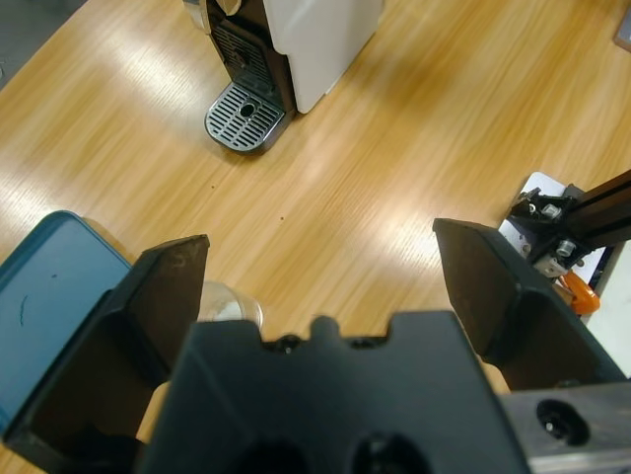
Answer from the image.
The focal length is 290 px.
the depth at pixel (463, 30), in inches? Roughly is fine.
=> The depth of pixel (463, 30) is 15 in.
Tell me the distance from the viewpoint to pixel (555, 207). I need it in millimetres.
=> In this image, the depth of pixel (555, 207) is roughly 303 mm.
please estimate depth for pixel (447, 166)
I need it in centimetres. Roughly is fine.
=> In camera coordinates, pixel (447, 166) has a depth of 36 cm.
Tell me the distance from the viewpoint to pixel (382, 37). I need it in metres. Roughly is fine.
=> From where the picture was taken, pixel (382, 37) is about 0.40 m away.
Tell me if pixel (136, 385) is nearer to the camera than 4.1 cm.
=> No
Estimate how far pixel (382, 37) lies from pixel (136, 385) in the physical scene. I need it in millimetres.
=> In the real scene, pixel (136, 385) and pixel (382, 37) are separated by 478 mm, point to point.
